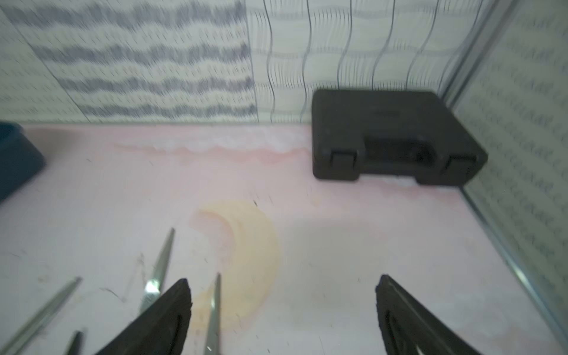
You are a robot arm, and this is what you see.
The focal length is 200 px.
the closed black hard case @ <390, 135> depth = 28.9 cm
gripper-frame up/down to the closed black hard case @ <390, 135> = 0.6 cm up
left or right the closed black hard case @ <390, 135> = Right
